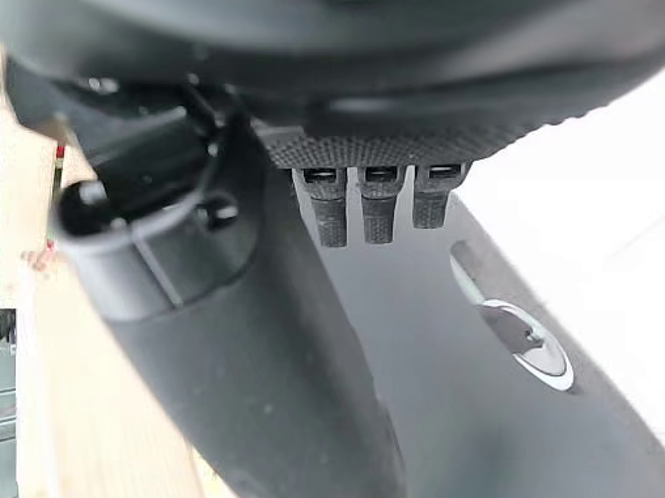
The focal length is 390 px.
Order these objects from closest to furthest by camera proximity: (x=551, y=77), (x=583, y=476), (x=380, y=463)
(x=551, y=77) < (x=380, y=463) < (x=583, y=476)

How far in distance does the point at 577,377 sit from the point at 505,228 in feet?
0.709

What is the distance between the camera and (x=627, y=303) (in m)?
0.453

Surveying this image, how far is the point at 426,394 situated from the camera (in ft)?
1.157

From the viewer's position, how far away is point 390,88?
0.052m

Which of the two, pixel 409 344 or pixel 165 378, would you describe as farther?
pixel 409 344

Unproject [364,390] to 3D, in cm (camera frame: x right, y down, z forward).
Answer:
(0.7, 3.2, 8.6)

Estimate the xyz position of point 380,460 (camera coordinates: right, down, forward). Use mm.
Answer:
(11, 50, 89)

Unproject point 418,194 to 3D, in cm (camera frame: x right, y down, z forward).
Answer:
(2.9, -1.9, 13.7)

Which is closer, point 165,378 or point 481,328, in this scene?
point 165,378

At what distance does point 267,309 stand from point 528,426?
41.9 centimetres

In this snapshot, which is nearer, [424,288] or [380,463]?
[380,463]

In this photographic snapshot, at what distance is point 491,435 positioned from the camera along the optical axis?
352 mm

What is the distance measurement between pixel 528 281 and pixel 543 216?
89 millimetres

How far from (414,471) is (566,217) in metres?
0.380

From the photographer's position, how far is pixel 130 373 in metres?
0.252

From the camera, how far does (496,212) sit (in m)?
0.573

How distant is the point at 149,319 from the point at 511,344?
1.641 feet

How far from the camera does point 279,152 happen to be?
77 mm

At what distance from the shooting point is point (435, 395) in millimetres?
356

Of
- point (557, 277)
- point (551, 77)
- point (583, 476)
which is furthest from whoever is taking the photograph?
point (557, 277)

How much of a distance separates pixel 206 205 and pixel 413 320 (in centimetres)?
38.9

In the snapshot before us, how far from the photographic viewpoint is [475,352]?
433 mm
